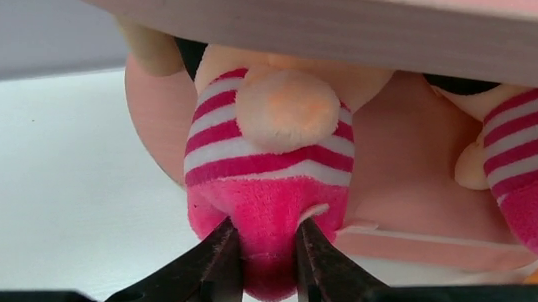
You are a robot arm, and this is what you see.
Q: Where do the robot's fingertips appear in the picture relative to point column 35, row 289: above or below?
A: above
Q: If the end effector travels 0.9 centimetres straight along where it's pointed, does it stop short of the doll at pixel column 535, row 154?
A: yes
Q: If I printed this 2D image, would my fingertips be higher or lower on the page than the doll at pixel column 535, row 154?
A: lower
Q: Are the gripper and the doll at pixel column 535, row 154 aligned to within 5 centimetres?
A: no
